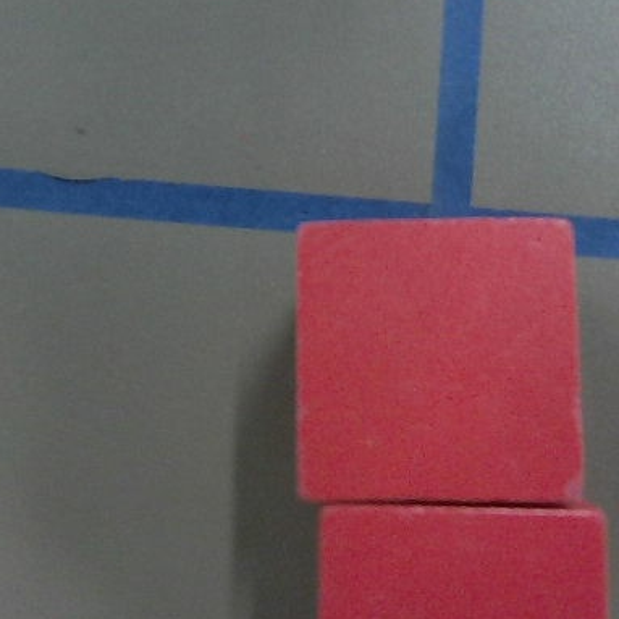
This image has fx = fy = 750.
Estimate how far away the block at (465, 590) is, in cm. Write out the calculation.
Actual size: about 5.0 cm
Edge pixels: (320, 590), (606, 590)
Size in pixels = 606 - 320 = 286 px
Depth = focal length * actual size / size in pixels = 750 * 5.0 / 286 = 13.1 cm
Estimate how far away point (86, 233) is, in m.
0.188
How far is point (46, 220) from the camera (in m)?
0.189
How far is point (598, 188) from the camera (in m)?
0.185
